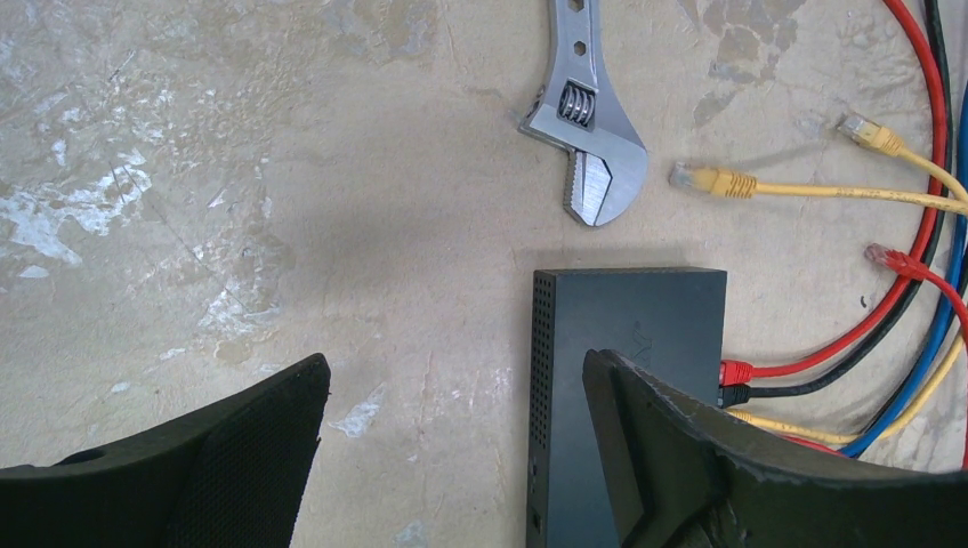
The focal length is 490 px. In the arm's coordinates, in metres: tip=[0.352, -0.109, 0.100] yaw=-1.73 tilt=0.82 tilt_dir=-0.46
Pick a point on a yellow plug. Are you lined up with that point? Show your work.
Yellow plug: at (727, 183)
Spot straight below the gripper: (417, 316)
Offset right in the picture ≈ 0.172 m
Offset up in the picture ≈ 0.069 m
Picture right, in the arm's axes = (cos(yaw), sin(yaw)) = (cos(-1.73), sin(-1.73)) = (-0.159, -0.987)
Picture up, in the arm's axes = (-sin(yaw), cos(yaw)) = (0.987, -0.159)
Move = offset right · picture right + offset up · picture up = 0.172 · (-0.159, -0.987) + 0.069 · (0.987, -0.159) = (0.041, -0.181) m
Target = tip + move = (0.352, -0.109) + (0.041, -0.181) = (0.393, -0.290) m
Distance to move = √(0.041² + (-0.181)²) = 0.186 m
Lined up (within 0.02 m)? 0.186 ≥ 0.02, so no
